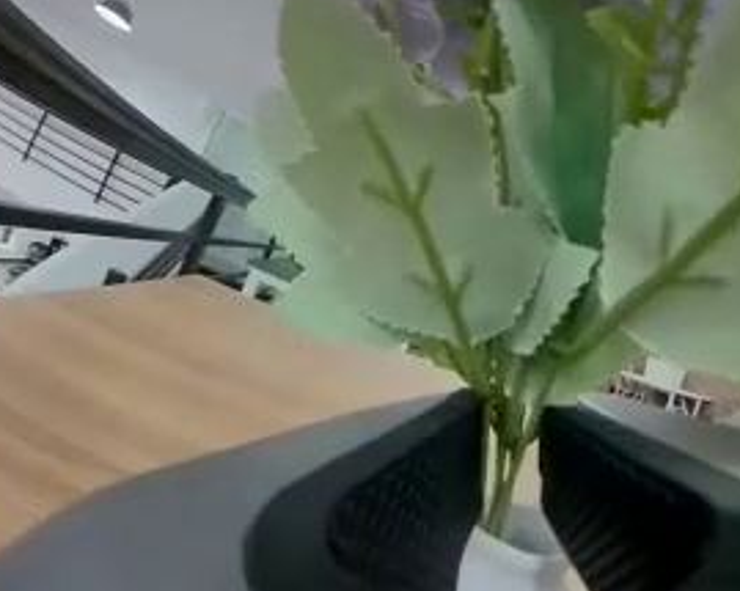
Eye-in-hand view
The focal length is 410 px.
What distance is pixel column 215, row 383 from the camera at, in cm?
About 47.6 centimeters
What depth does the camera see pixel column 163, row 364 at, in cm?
About 45.9 centimeters
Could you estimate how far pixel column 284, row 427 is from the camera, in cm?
About 43.8 centimeters
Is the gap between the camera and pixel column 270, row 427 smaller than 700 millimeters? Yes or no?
Yes
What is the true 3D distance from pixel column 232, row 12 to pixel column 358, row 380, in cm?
About 573.9 centimeters
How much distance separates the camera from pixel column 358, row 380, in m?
About 0.709 meters
